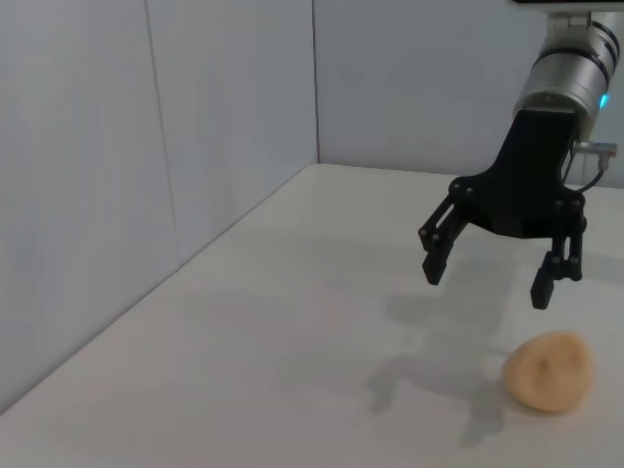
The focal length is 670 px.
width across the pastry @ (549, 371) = 6.4cm
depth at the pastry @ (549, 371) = 47.8cm
